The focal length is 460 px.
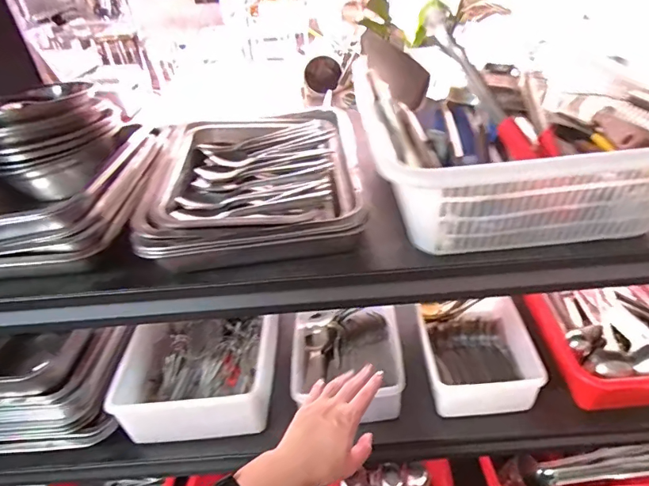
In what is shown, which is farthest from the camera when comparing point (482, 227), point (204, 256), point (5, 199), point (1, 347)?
point (1, 347)

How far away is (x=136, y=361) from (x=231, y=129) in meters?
0.406

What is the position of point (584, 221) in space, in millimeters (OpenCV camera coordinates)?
(268, -22, 453)

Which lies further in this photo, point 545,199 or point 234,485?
point 234,485

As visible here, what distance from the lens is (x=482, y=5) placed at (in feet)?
4.738

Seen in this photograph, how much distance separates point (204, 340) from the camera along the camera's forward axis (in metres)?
0.828

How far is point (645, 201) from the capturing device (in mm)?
441

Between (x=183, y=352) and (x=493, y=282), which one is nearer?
(x=493, y=282)

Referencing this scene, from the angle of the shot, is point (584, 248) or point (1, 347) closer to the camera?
point (584, 248)

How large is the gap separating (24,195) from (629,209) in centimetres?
70.7

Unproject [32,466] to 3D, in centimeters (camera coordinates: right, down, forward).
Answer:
(-45.2, 34.9, 74.4)

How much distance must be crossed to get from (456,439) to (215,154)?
0.552 m

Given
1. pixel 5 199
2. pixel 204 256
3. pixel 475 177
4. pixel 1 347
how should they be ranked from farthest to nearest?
pixel 1 347
pixel 5 199
pixel 204 256
pixel 475 177

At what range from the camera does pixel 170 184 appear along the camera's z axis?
0.575 metres

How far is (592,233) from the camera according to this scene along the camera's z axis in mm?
471

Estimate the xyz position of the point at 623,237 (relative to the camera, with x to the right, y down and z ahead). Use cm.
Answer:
(32.8, -0.6, 48.0)

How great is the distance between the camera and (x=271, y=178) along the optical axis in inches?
22.51

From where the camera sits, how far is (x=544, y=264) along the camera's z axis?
19.40 inches

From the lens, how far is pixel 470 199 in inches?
16.66

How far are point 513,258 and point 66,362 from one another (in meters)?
0.651

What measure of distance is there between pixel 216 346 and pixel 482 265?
0.521m

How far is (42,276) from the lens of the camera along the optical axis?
1.797ft

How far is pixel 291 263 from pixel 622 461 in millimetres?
766
